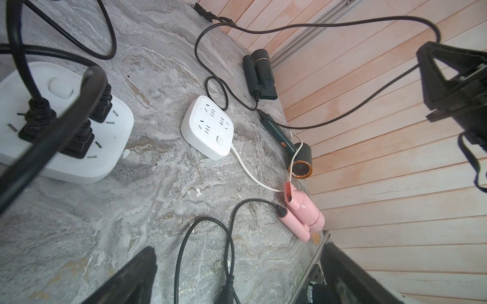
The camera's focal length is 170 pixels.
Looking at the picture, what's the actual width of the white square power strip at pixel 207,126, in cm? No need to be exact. 10 cm
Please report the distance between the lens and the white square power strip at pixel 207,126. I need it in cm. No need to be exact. 30 cm
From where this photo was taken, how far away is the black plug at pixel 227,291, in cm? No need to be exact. 24 cm
